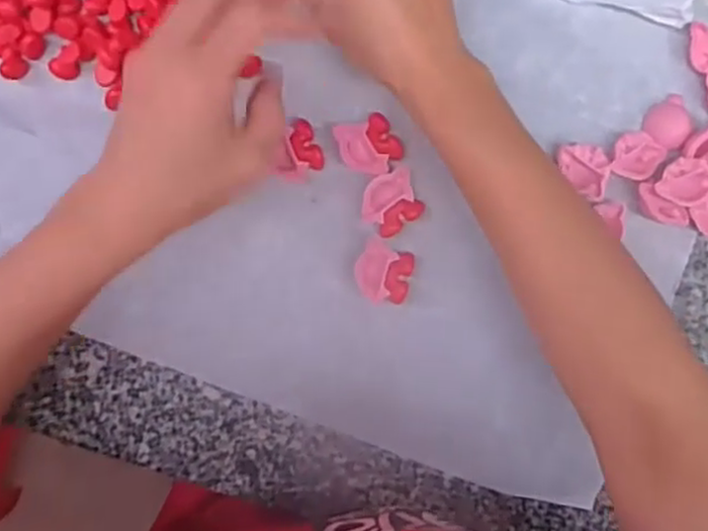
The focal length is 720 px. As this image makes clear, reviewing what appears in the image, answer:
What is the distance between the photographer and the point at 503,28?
43.7 cm

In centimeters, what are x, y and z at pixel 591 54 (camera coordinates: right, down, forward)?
(14.6, -12.9, 43.4)

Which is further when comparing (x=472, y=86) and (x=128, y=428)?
(x=128, y=428)

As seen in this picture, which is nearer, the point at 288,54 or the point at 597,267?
the point at 597,267

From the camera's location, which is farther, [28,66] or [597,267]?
[28,66]

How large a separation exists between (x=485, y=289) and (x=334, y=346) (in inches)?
3.92

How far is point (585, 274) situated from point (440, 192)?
0.119 metres

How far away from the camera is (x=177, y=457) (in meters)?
0.441

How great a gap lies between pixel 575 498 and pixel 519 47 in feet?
0.928

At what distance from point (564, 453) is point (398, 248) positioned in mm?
165

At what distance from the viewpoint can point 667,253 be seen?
440 mm

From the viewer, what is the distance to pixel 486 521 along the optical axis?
0.441m

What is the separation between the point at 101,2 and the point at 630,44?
322 mm

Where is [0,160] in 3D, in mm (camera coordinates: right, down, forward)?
(-211, -62, 438)

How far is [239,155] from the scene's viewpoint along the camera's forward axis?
1.086ft

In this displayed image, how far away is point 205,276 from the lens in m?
0.445

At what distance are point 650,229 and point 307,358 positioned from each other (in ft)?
0.751

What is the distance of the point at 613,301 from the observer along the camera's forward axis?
0.340 meters

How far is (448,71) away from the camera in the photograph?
36.2 cm

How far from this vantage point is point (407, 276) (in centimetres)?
42.5

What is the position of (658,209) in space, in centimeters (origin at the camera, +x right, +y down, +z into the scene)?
(18.3, -3.4, 42.3)
